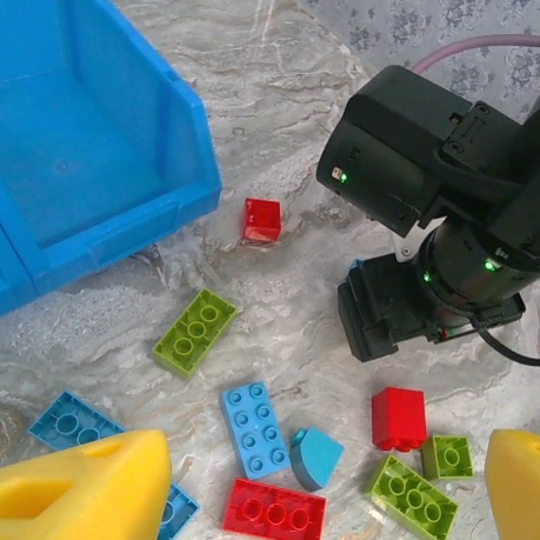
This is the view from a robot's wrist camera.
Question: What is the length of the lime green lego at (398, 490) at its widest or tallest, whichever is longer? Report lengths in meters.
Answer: It comes to about 0.067 m.

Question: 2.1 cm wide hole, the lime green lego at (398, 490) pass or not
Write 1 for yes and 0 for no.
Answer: 0

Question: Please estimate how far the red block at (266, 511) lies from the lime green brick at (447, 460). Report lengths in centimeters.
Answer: It comes to 15.1 cm.

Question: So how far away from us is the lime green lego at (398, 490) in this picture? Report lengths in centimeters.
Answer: Approximately 33.9 cm.

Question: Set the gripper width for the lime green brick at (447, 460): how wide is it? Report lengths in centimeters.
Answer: About 3.8 cm, judging by the image.

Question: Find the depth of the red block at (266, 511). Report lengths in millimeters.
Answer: Close to 297 mm.

